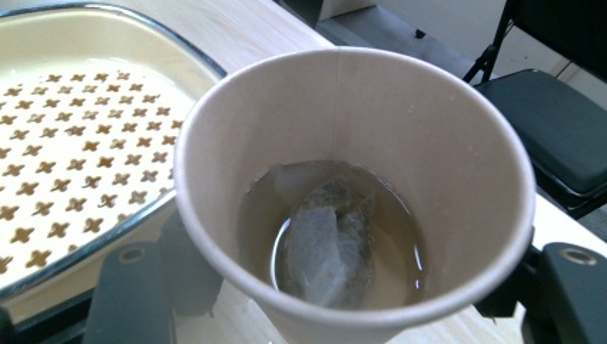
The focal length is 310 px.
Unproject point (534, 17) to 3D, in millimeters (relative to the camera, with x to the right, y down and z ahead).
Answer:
(505, -334, 673)

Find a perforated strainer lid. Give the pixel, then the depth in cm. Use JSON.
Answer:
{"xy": [63, 159], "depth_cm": 13.4}

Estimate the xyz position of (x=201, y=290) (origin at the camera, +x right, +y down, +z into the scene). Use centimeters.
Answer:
(-2.4, 2.8, 7.2)

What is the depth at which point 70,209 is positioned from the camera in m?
0.120

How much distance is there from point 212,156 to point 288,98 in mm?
33

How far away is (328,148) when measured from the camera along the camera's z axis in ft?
0.432

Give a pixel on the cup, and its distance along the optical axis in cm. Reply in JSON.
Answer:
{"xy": [460, 164], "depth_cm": 8.7}

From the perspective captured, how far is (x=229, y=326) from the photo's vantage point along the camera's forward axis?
0.196 m

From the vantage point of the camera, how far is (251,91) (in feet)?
0.296

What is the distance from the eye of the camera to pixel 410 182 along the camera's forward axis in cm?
11.5

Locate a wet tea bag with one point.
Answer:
(325,244)

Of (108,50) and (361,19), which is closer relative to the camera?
(108,50)

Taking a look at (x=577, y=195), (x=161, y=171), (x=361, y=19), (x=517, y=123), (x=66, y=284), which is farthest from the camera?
(x=361, y=19)

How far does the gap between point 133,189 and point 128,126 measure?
0.039 m

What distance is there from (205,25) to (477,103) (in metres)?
0.417

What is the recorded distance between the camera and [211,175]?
0.265 feet

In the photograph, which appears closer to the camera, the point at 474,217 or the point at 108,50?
the point at 474,217

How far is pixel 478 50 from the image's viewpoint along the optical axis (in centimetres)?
129.6

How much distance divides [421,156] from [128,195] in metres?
0.115

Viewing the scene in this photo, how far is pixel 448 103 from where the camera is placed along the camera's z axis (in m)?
0.086
